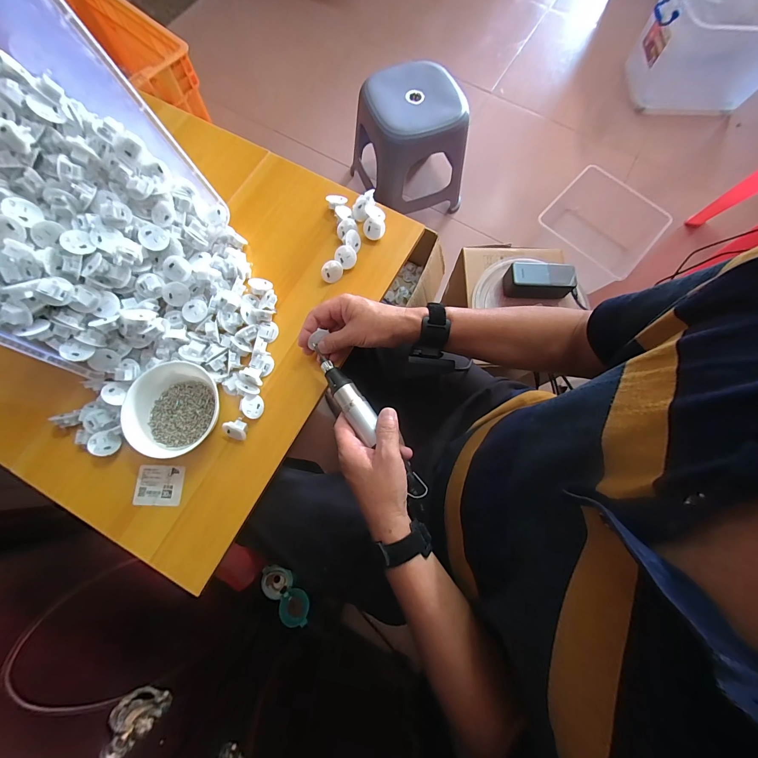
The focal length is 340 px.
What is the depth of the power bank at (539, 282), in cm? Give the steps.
Opposite edges: (502, 279), (577, 282)
Actual size ≈ 15.5 cm
Size in the image = √((577 − 502)² + (282 − 279)²) = 75 px
Distance = focal length × actual size / size in the image = 340 × 15.5 / 75 = 70.3 cm
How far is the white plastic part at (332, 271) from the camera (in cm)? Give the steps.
Opposite edges: (332, 259), (332, 283)
Actual size ≈ 3.7 cm
Size in the image = 283 − 259 = 24 px
Distance = focal length × actual size / size in the image = 340 × 3.7 / 24 = 52.4 cm
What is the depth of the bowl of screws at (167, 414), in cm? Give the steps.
Opposite edges: (120, 409), (219, 409)
Actual size ≈ 12.8 cm
Size in the image = 219 − 120 = 99 px
Distance = focal length × actual size / size in the image = 340 × 12.8 / 99 = 44.0 cm
